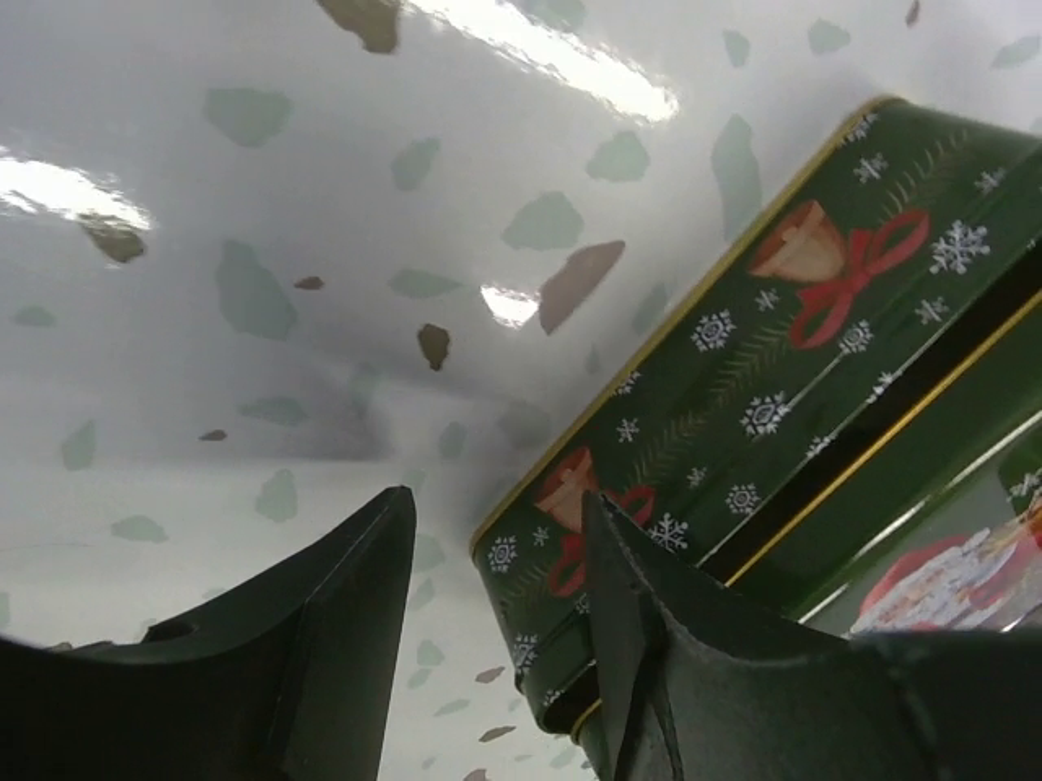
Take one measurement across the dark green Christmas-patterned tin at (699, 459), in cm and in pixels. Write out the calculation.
True size ≈ 15.9 cm
Edge pixels: (515, 664), (998, 128)
Apparent size = √((998 - 515)² + (664 - 128)²) = 722 px
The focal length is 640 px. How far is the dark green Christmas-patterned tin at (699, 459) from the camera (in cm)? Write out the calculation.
Depth = focal length · true size / apparent size = 640 · 15.9 / 722 = 14.1 cm
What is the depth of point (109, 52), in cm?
9.6
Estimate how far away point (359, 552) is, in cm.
10.1
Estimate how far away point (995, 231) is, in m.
0.118
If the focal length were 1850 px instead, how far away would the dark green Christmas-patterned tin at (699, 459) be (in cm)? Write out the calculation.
Depth = focal length · true size / apparent size = 1850 · 15.9 / 722 = 40.7 cm
